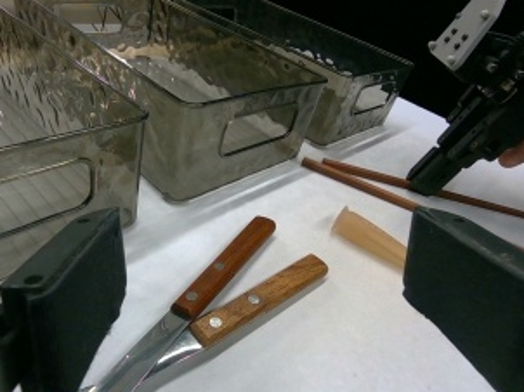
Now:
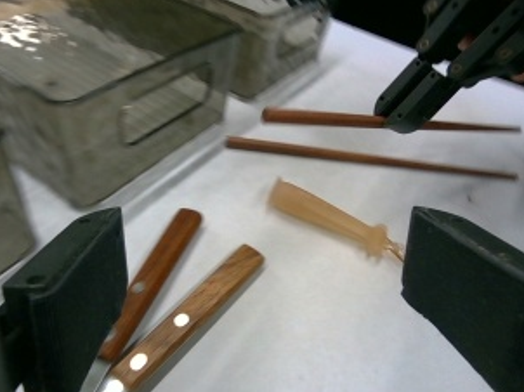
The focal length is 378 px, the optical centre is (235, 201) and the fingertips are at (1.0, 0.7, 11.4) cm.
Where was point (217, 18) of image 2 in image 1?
[308, 70]
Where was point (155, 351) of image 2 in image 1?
[230, 318]
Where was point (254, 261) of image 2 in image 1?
[319, 268]
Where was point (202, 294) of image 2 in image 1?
[273, 283]
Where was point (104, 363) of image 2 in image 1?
[184, 319]
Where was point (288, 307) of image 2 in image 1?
[347, 315]
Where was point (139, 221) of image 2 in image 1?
[218, 221]
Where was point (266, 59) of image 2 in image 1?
[341, 114]
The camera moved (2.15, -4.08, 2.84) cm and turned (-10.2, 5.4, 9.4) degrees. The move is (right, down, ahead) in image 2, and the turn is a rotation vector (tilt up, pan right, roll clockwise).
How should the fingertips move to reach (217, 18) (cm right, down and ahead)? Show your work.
Same point in image 1: (308, 70)
Lens distortion: small
Without the rotation = (308, 70) rotated by (10.2, -5.4, -9.4) degrees = (247, -17)
Disparity in y = -17 − 18 = -35 px
Pixels from centre = -17 − 201 = -218 px
Depth = (focal length × move down − pixels from centre × move ahead) ÷ disparity = (378 × (-4.08) − (-218) × 2.84) ÷ (-35) = (-1542.24 − (-619.12)) ÷ (-35) = -923.12 ÷ (-35) = 26.4 cm
Right of the camera ≈ -1.3 cm
Down from the camera ≈ -12.9 cm
From the fingertips = (right, down, depth) − fingertips = (-1.3, -12.9, 26.4) − (1.0, 0.7, 11.4) = (-2.3, -13.6, 15.0) cm
Between the fingers? no
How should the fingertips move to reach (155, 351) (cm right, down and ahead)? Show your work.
Same point in image 1: (230, 318)
Lens distortion: small
Without the rotation = (230, 318) rotated by (10.2, -5.4, -9.4) degrees = (208, 250)
Disparity in y = 250 − 351 = -101 px
Pixels from centre = 250 − 201 = 49 px
Depth = (focal length × move down − pixels from centre × move ahead) ÷ disparity = (378 × (-4.08) − 49 × 2.84) ÷ (-101) = (-1542.24 − 139.16) ÷ (-101) = -1681.4 ÷ (-101) = 16.6 cm
Right of the camera = (x − centre x) × depth ÷ focal length = (155 − 235) × 16.6 ÷ 378 = -3.5 cm
Down from the camera = (y − centre y) × depth ÷ focal length = (351 − 201) × 16.6 ÷ 378 = 6.6 cm
From the fingertips = (right, down, depth) − fingertips = (-3.5, 6.6, 16.6) − (1.0, 0.7, 11.4) = (-4.5, 5.9, 5.2) cm
Between the fingers? no
